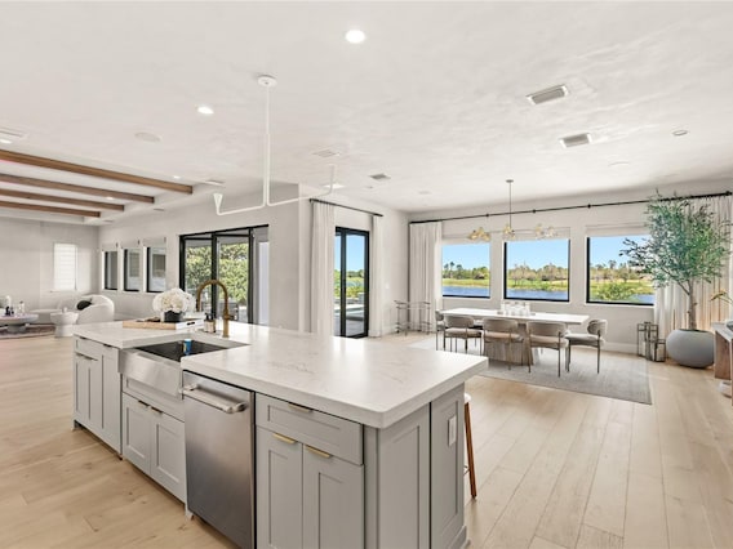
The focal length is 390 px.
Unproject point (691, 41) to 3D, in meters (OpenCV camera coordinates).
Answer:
(1.97, -1.42, 2.48)

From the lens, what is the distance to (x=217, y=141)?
13.9ft

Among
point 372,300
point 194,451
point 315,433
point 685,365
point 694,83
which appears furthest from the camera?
point 372,300

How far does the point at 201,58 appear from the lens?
2.55 metres

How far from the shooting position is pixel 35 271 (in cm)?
1017

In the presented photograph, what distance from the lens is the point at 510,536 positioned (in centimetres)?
208

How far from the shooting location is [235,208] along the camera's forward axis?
7.32 meters

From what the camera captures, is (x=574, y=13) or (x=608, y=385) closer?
(x=574, y=13)

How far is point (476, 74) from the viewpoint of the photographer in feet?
9.32

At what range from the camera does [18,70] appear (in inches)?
104

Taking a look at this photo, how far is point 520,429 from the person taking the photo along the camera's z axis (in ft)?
11.4

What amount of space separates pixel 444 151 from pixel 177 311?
3.39 metres

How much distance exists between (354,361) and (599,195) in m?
6.90

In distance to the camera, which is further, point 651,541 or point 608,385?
point 608,385

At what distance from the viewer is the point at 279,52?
2.51 m

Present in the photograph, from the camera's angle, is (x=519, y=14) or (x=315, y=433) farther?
(x=519, y=14)

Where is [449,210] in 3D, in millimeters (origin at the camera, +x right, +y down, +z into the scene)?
(1857, -1439, 8904)

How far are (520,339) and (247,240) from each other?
198 inches

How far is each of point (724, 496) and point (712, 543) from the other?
23.7 inches

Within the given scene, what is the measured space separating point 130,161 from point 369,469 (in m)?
5.27

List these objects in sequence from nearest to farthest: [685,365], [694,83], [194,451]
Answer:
[194,451], [694,83], [685,365]

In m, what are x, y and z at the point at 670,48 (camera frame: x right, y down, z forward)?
(1.90, -1.42, 2.54)

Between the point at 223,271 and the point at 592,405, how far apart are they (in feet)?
21.7
